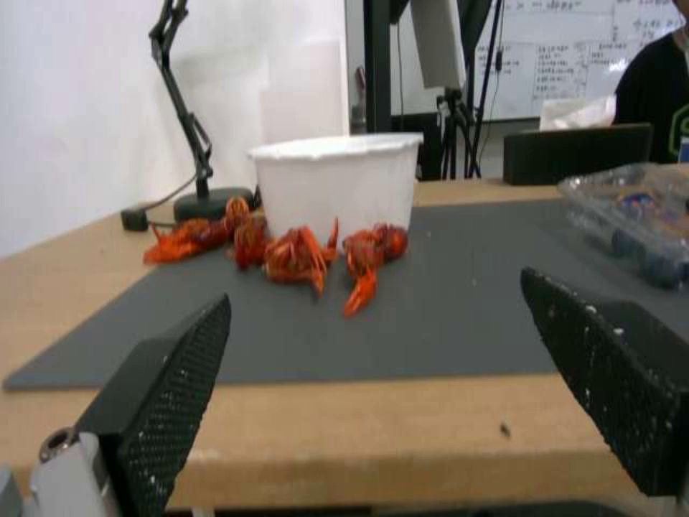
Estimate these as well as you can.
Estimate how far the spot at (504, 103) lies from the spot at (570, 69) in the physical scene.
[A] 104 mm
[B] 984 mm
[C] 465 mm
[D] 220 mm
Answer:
C
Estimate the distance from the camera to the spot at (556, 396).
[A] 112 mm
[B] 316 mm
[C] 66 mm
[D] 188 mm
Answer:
D
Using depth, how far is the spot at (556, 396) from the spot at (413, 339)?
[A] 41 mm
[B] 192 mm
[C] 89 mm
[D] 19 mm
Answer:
C
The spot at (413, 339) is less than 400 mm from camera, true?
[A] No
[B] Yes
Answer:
B
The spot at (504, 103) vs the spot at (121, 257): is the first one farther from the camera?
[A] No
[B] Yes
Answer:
B
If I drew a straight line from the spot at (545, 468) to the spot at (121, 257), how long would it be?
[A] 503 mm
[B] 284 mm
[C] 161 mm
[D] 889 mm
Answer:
A
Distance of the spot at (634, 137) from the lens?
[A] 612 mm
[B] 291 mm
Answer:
A
